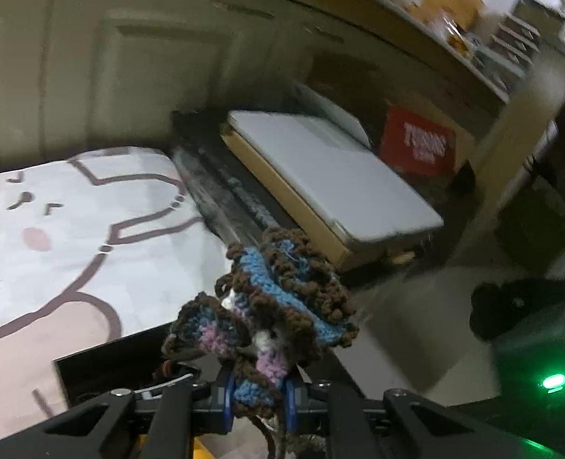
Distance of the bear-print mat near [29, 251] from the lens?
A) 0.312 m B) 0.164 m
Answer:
A) 0.312 m
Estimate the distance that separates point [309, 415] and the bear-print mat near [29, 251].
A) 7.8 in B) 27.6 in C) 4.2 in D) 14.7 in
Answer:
D) 14.7 in
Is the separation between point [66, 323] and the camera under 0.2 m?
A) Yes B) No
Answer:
B) No
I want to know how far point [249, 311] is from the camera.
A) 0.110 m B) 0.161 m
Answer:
A) 0.110 m
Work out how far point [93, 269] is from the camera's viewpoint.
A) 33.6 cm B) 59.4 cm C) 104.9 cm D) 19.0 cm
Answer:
A) 33.6 cm
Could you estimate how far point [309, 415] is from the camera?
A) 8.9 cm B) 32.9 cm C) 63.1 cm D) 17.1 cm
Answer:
A) 8.9 cm
